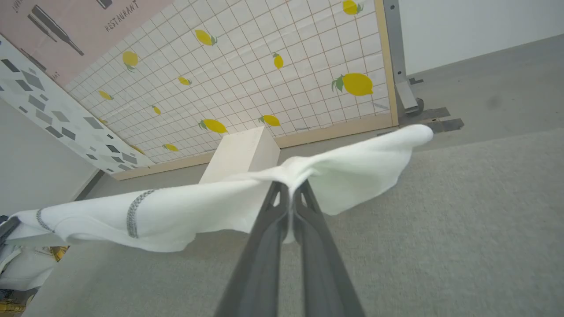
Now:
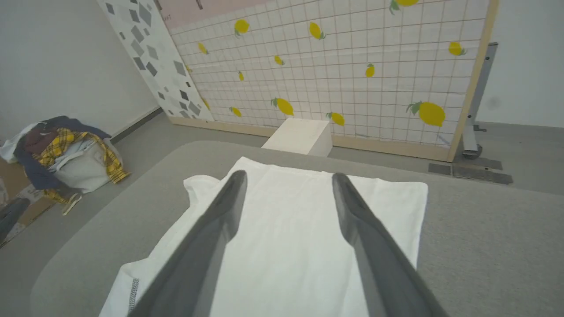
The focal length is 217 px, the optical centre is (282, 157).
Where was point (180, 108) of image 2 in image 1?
[116, 162]
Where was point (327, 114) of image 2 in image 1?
[259, 119]
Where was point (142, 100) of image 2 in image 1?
[79, 167]
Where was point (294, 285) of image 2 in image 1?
out of view
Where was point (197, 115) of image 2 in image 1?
[136, 164]
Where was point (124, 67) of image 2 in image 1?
[46, 139]
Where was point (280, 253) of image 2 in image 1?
out of view
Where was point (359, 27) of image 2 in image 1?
[246, 18]
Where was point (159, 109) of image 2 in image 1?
[99, 171]
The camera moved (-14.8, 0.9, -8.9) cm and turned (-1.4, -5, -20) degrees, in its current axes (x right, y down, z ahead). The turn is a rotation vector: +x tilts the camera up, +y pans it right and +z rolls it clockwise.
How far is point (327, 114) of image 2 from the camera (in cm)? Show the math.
In image 1: (259, 119)
Lens distortion: small
Corrected for the turn = (259, 119) rotated by (1.4, 5, 20) degrees = (293, 111)
Disparity in x = 293 - 327 = -34 px
Pixels from centre = 293 - 282 = 11 px
Depth = (focal length * move right - pixels from centre * move ahead) / disparity = (217 * (-14.8) - 11 * (-8.9)) / (-34) = (-3211.6 - (-97.9)) / (-34) = -3113.7 / (-34) = 91.6 cm
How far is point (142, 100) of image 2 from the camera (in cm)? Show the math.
In image 1: (79, 167)
Lens distortion: too large to triangulate
Depth: about 184.3 cm
